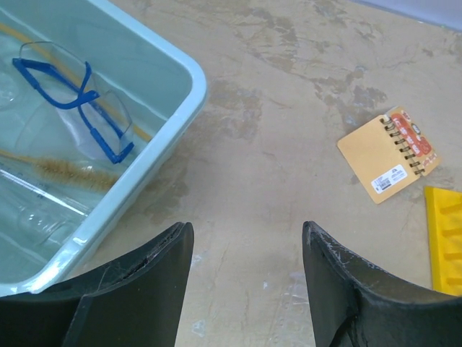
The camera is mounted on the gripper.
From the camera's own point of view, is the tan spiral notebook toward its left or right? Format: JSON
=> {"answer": "right"}
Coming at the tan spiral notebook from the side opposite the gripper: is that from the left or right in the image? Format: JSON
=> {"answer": "right"}
